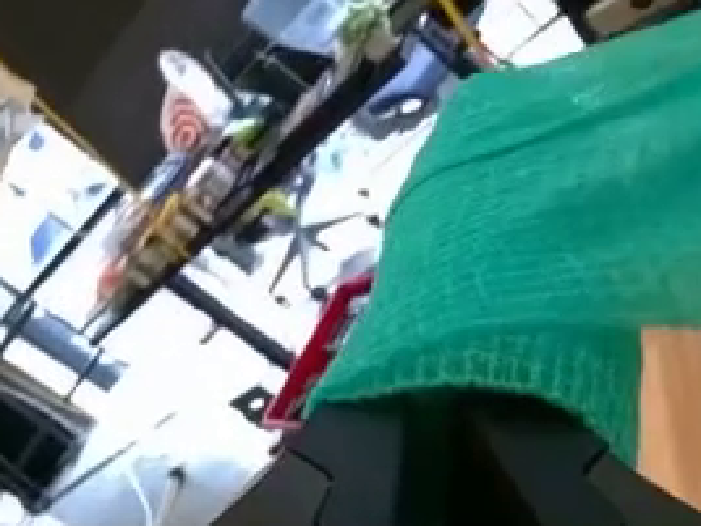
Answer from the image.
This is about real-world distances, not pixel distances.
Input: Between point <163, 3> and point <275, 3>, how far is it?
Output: 0.52m
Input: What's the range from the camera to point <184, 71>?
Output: 3.50m
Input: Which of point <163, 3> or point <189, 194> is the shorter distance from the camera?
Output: point <189, 194>
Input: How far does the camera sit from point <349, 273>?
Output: 3.68m
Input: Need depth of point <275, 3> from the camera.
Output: 3.25m
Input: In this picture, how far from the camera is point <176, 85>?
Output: 3.52m
